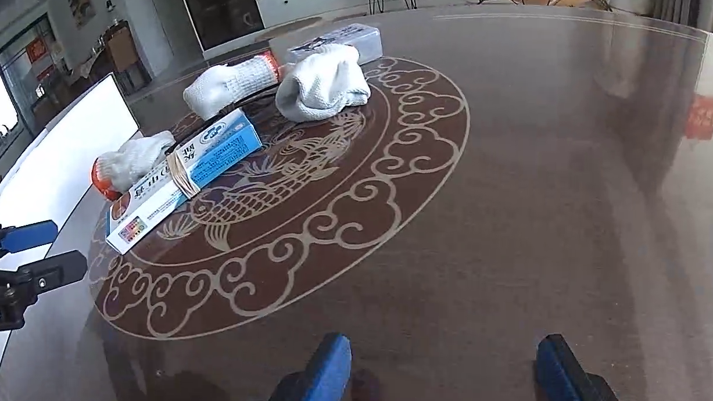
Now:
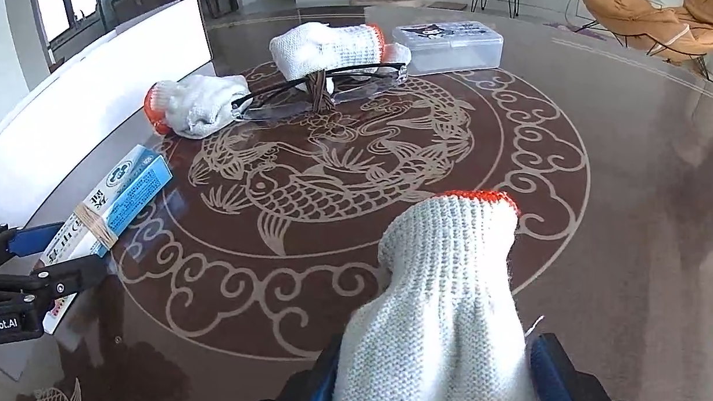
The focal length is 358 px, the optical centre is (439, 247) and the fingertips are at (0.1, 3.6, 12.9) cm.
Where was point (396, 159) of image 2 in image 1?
[304, 152]
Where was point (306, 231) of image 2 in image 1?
[243, 226]
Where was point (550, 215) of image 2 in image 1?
[436, 153]
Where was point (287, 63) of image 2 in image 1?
[201, 106]
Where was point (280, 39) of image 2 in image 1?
[191, 89]
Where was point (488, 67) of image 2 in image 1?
[373, 58]
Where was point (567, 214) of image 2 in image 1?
[451, 148]
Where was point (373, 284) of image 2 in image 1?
[299, 246]
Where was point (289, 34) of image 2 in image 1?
[197, 82]
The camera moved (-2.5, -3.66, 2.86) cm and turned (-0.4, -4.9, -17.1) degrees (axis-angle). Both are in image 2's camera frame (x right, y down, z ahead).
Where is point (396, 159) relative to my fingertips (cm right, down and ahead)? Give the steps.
In image 1: (304, 152)
Lens distortion: too large to triangulate
Estimated depth ≈ 20.6 cm
Right of the camera ≈ -2.6 cm
Down from the camera ≈ -5.2 cm
From the fingertips = (right, down, depth) - fingertips = (-2.6, -5.2, 20.6) - (0.1, 3.6, 12.9) = (-2.7, -8.8, 7.7) cm
Is that point where the fingertips would close? no
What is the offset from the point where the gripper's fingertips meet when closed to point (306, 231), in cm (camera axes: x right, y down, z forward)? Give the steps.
In image 1: (243, 226)
Lens distortion: too large to triangulate
Estimated depth ≈ 16.9 cm
Right of the camera ≈ -6.6 cm
Down from the camera ≈ -0.8 cm
From the fingertips = (right, down, depth) - fingertips = (-6.6, -0.8, 16.9) - (0.1, 3.6, 12.9) = (-6.7, -4.4, 4.0) cm
Is that point where the fingertips would close? no
